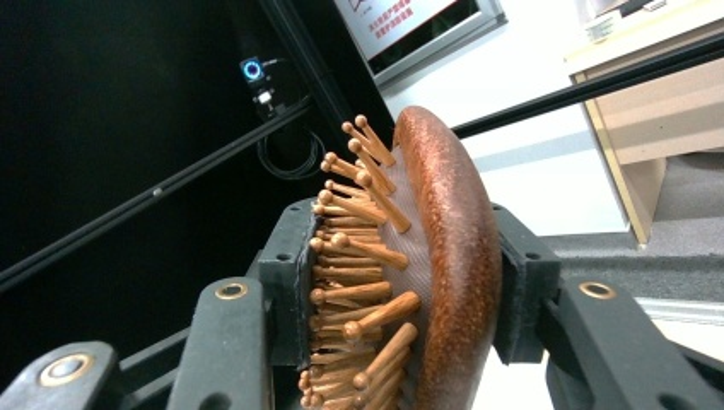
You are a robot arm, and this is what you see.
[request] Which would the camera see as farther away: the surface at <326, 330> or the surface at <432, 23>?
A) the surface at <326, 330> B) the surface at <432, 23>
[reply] B
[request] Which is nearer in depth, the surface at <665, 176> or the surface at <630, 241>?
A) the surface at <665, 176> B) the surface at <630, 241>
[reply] B
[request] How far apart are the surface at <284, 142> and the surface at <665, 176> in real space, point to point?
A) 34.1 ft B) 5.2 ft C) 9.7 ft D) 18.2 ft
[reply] B
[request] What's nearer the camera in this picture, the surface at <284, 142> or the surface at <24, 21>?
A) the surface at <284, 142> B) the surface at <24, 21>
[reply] B
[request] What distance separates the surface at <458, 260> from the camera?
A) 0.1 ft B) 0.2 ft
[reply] B
